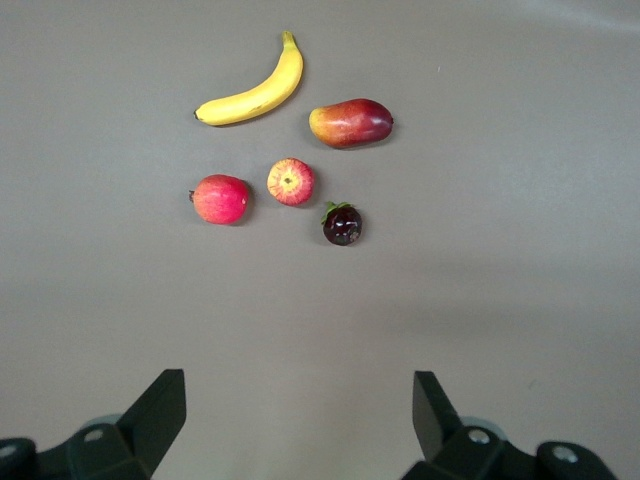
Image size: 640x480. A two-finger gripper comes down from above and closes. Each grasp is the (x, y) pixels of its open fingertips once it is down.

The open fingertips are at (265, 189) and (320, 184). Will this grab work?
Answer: Yes

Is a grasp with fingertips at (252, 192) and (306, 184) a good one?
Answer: No

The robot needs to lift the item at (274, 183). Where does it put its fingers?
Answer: [[282, 210], [302, 155]]

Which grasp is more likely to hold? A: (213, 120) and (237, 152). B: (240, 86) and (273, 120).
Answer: B

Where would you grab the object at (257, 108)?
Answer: [[251, 85], [277, 116]]

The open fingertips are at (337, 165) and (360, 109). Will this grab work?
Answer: No

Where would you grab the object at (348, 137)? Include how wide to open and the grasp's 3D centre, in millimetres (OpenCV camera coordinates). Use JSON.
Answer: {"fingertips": [[347, 96], [355, 153]], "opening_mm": 85, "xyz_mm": [42, -178, 578]}

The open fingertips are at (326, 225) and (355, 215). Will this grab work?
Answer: No

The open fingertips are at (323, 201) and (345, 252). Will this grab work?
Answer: Yes

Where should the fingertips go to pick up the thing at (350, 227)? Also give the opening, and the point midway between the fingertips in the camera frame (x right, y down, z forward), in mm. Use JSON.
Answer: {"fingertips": [[315, 224], [367, 223]], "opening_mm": 80, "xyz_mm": [28, -31, 600]}

